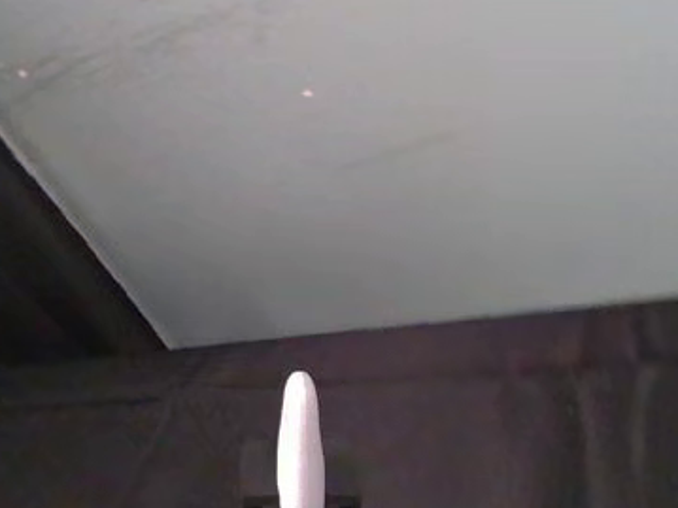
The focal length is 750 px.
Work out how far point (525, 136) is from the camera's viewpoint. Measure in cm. 69.9
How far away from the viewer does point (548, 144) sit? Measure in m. 0.698
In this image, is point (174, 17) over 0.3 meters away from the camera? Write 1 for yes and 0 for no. 1
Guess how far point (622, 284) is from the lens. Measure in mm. 784
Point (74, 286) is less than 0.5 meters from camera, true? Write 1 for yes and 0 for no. 0
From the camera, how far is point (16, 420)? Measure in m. 0.575
